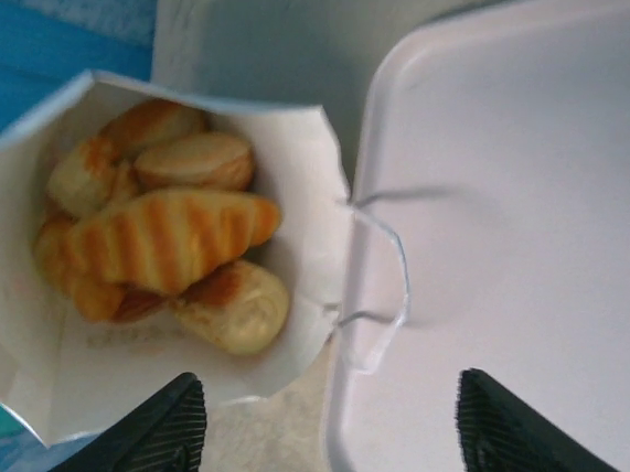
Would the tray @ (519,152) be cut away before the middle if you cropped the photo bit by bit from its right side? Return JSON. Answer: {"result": "yes"}
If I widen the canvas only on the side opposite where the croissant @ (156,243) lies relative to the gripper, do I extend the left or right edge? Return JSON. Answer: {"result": "right"}
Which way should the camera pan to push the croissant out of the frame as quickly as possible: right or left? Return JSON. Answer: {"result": "right"}
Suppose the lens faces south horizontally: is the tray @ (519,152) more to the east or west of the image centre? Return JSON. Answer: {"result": "west"}
